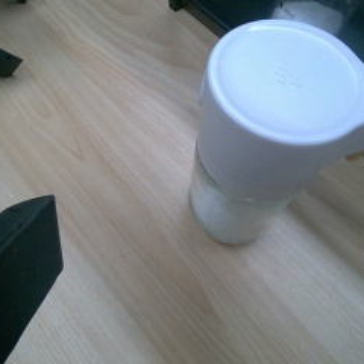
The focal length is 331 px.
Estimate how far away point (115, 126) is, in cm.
27.4
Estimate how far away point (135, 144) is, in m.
0.267
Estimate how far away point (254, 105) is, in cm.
12.4
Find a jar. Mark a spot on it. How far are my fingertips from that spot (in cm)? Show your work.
Where the fingertips would meet: at (209, 201), depth ≈ 11.2 cm
Jar: at (275, 129), depth ≈ 12.0 cm
Ahead = object depth - fingertip depth = 12.0 - 11.2 = 0.8 cm
Right of the fingertips ≈ 2.5 cm
Down from the fingertips ≈ -2.5 cm
Distance = √(ahead² + right² + down²) = √(0.8² + 2.5² + (-2.5)²) = 3.6 cm
